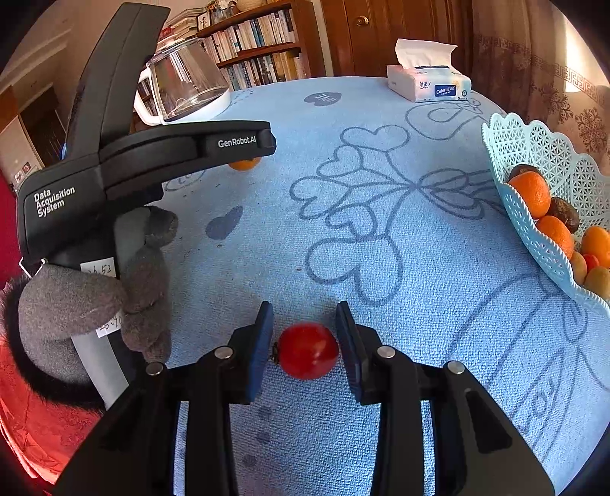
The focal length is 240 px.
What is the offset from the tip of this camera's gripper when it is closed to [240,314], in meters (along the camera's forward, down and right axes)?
(0.006, 0.003, -0.039)

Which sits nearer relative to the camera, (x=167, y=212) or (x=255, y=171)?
(x=167, y=212)

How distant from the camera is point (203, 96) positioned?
0.339m

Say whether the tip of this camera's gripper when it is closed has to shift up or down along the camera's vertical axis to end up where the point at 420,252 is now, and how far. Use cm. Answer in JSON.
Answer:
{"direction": "up", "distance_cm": 3.5}

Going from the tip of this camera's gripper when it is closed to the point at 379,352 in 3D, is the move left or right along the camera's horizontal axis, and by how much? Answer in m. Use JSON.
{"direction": "right", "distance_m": 0.027}

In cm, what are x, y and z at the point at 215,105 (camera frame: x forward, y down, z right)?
(36.2, -27.4, -16.7)

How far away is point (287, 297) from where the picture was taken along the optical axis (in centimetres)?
13.7

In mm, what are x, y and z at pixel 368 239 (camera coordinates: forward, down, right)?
(149, -7, 42)

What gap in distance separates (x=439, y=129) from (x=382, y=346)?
257 millimetres

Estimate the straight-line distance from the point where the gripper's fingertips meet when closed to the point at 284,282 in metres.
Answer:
0.025

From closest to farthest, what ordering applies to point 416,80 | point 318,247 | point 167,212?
point 167,212 < point 318,247 < point 416,80

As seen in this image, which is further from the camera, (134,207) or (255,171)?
(255,171)

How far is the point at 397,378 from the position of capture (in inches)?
2.45

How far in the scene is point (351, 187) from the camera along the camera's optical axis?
181mm

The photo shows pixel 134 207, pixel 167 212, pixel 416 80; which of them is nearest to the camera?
pixel 134 207

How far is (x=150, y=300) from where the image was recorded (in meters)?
0.093

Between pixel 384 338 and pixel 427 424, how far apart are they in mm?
54

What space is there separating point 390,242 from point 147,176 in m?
0.137

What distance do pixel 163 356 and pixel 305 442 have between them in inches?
3.26

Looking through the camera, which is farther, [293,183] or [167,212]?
[293,183]

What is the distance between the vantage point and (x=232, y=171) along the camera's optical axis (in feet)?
0.762

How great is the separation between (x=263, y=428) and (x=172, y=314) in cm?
9.9

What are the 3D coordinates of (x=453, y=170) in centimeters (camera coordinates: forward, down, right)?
(17.4, -7.3, 13.8)

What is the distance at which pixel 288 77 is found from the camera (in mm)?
1013

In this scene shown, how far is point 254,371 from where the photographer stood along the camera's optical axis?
75mm

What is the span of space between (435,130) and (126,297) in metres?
0.310

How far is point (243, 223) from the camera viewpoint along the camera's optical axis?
7.16 inches
